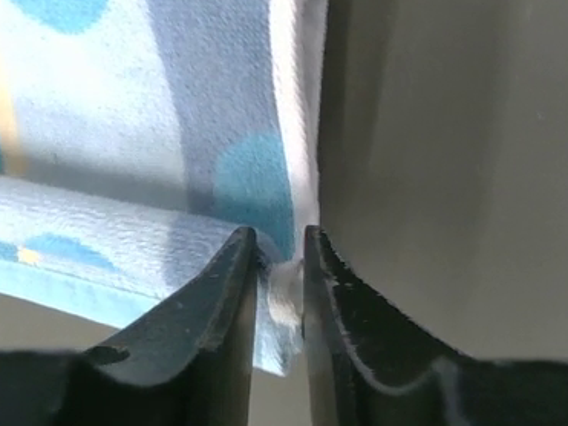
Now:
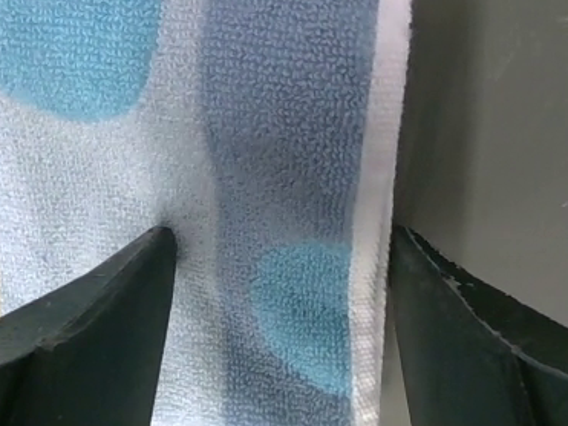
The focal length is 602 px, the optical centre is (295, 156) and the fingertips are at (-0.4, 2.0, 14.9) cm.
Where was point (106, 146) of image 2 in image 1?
[91, 57]
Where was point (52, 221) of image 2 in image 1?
[61, 125]
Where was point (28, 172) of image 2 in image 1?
[43, 82]
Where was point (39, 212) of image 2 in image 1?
[51, 116]
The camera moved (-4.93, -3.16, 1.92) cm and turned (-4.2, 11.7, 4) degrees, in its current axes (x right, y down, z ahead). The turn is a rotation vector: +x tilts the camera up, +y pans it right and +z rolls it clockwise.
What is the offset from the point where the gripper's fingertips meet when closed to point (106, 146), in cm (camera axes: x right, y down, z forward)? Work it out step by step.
Match in image 1: (91, 57)
Lens distortion: small
Corrected for the turn = (91, 57) rotated by (4.2, -11.7, -4) degrees = (-72, 19)
Shift in x = -72 − 106 = -178 px
Pixels from centre = -72 − 295 = -367 px
Depth = (focal length × move right − pixels from centre × move ahead) ÷ shift = (602 × (-4.93) − (-367) × 1.92) ÷ (-178) = (-2967.86 − (-704.64)) ÷ (-178) = -2263.22 ÷ (-178) = 12.7 cm
Right of the camera = (x − centre x) × depth ÷ focal length = (106 − 295) × 12.7 ÷ 602 = -4.0 cm
Down from the camera = (y − centre y) × depth ÷ focal length = (146 − 156) × 12.7 ÷ 602 = -0.2 cm
Offset = (right, down, depth) − fingertips = (-4.0, -0.2, 12.7) − (-0.4, 2.0, 14.9) = (-3.6, -2.2, -2.2) cm
Between the fingers? no
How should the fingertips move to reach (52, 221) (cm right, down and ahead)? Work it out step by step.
Match in image 1: (61, 125)
Lens distortion: small
Corrected for the turn = (61, 125) rotated by (4.2, -11.7, -4) degrees = (-101, 97)
Shift in x = -101 − 52 = -153 px
Pixels from centre = -101 − 295 = -396 px
Depth = (focal length × move right − pixels from centre × move ahead) ÷ shift = (602 × (-4.93) − (-396) × 1.92) ÷ (-153) = (-2967.86 − (-760.32)) ÷ (-153) = -2207.54 ÷ (-153) = 14.4 cm
Right of the camera = (x − centre x) × depth ÷ focal length = (52 − 295) × 14.4 ÷ 602 = -5.8 cm
Down from the camera = (y − centre y) × depth ÷ focal length = (221 − 156) × 14.4 ÷ 602 = 1.6 cm
Offset = (right, down, depth) − fingertips = (-5.8, 1.6, 14.4) − (-0.4, 2.0, 14.9) = (-5.4, -0.4, -0.5) cm
Between the fingers? no
